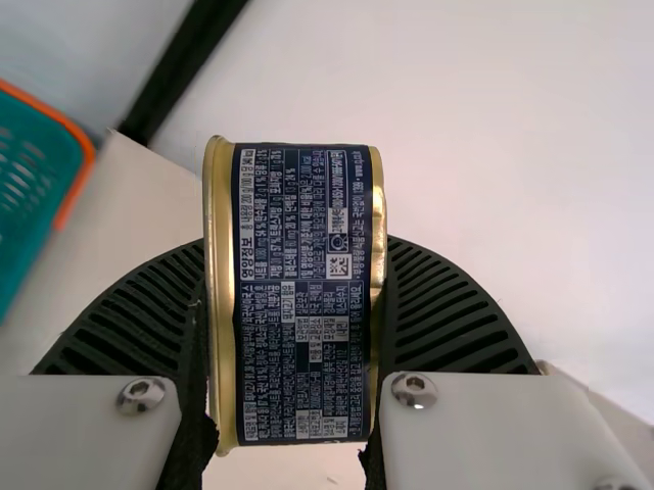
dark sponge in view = No
